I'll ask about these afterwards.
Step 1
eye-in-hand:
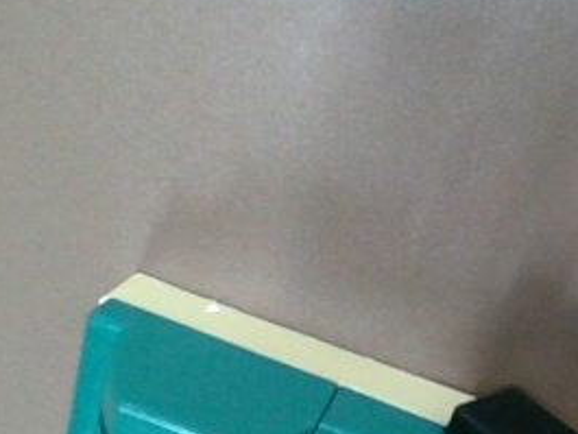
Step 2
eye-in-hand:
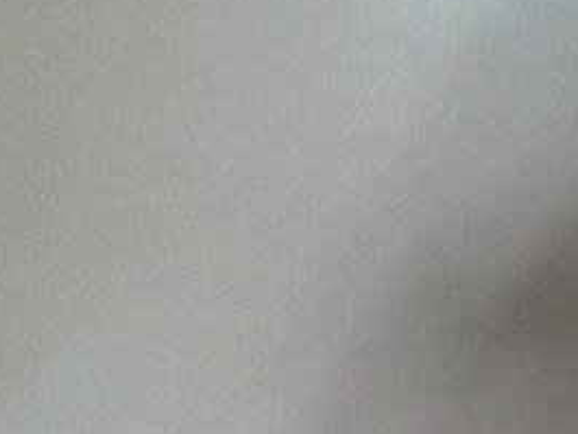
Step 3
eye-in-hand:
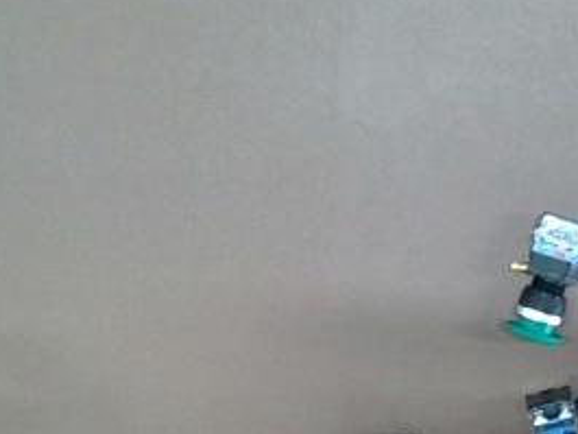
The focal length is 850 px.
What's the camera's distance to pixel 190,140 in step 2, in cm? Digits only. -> 35.3
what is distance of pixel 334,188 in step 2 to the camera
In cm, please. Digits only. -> 34.0
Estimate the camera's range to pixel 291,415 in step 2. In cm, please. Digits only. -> 36.5
